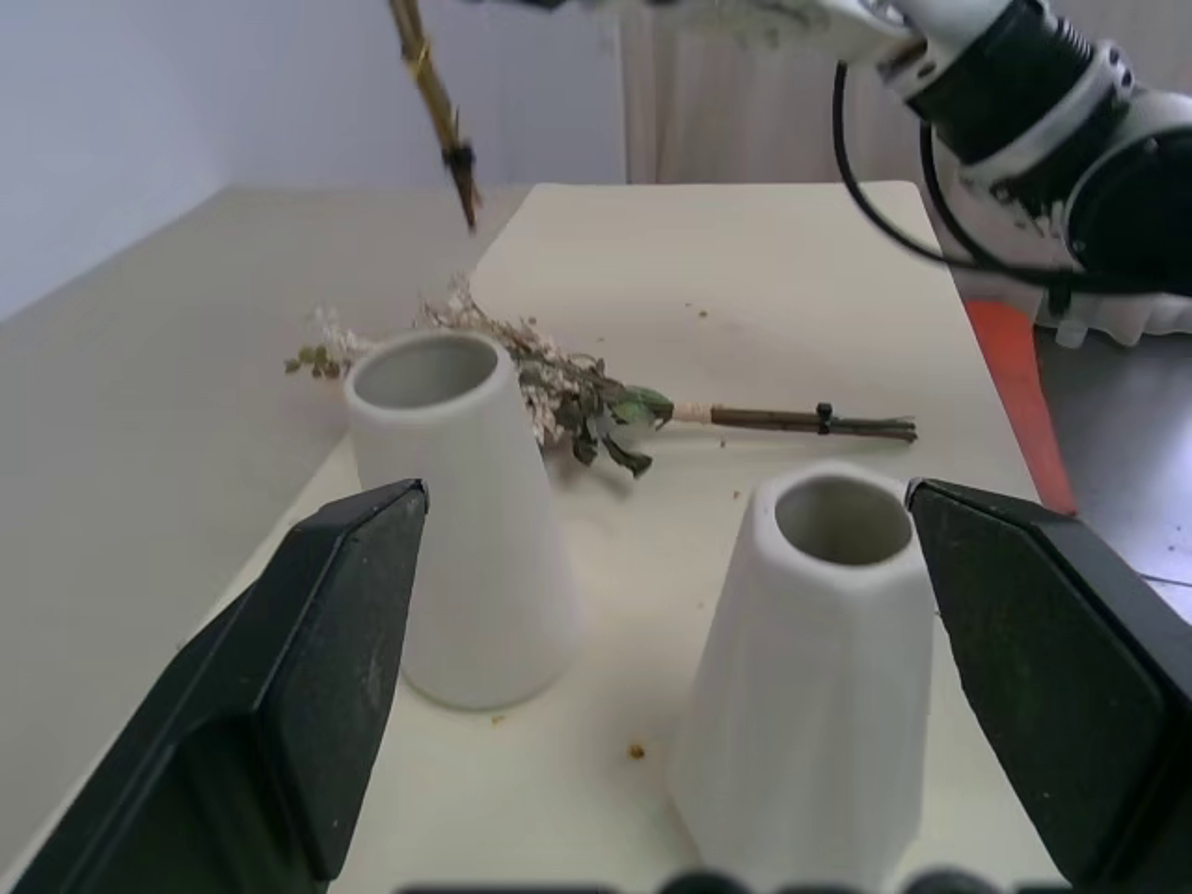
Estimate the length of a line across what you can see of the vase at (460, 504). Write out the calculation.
Physical size: about 14.7 cm
Opposite edges: (422, 331), (506, 704)
Apparent size = sqrt((506 - 422)^2 + (704 - 331)^2) = 382 px
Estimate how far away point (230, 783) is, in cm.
5.9
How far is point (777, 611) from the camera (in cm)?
16.1
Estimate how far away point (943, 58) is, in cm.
28.7
